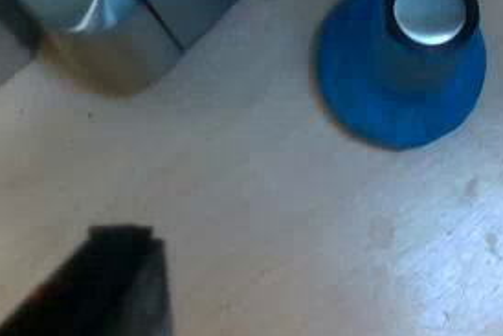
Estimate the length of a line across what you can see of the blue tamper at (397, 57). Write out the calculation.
Physical size ~ 5.0 cm
Edge pixels: (315, 72), (483, 43)
Size in the image = sqrt((483 - 315)**2 + (72 - 43)**2) = 170 px
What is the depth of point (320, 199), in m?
0.33
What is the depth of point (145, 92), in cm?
33.2
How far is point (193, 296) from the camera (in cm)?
32.0
